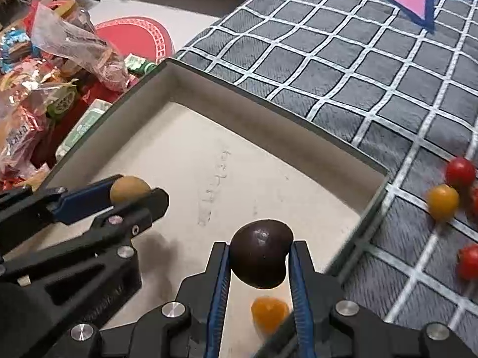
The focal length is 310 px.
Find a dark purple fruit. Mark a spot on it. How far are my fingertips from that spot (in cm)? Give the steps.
Where the fingertips would meet: pixel (260, 259), depth ≈ 12.9 cm
Dark purple fruit: pixel (261, 254), depth ≈ 11.1 cm
Ahead = object depth − fingertip depth = 11.1 − 12.9 = -1.8 cm
Right of the fingertips ≈ 0.0 cm
Down from the fingertips ≈ -0.7 cm
Straight-line distance = √(ahead² + right² + down²) = √((-1.8)² + 0.0² + (-0.7)²) = 1.9 cm
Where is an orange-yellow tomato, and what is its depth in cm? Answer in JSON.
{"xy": [268, 313], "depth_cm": 15.2}
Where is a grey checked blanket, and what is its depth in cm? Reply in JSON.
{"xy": [364, 75], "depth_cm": 23.7}
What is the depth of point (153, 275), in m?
0.188
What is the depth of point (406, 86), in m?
0.224
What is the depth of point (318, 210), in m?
0.188
